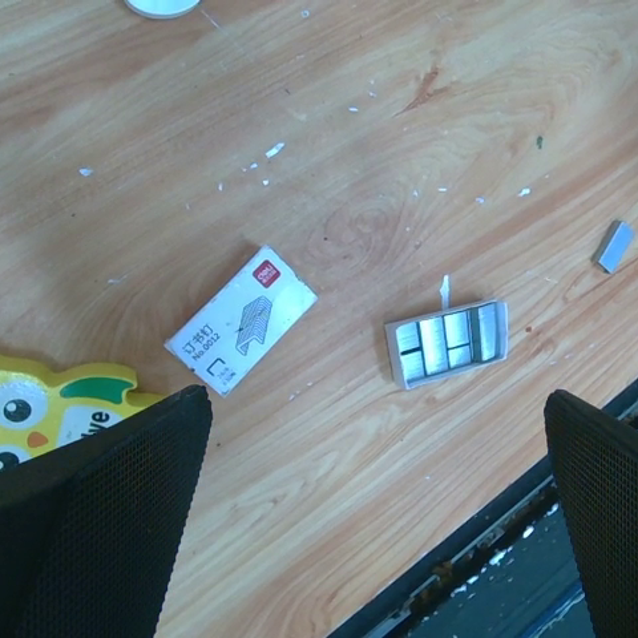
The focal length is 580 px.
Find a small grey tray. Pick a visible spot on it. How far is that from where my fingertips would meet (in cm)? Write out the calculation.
Where the fingertips would meet: at (374, 396), depth ≈ 14.9 cm
Small grey tray: at (451, 342), depth ≈ 27.4 cm
Ahead = object depth - fingertip depth = 27.4 - 14.9 = 12.5 cm
Right of the fingertips ≈ 3.6 cm
Down from the fingertips ≈ -1.0 cm
Distance = √(ahead² + right² + down²) = √(12.5² + 3.6² + (-1.0)²) = 13.0 cm
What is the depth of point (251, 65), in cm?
22.1
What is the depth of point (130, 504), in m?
0.10
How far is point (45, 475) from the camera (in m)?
0.09
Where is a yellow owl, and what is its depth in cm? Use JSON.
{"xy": [36, 408], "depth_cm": 19.6}
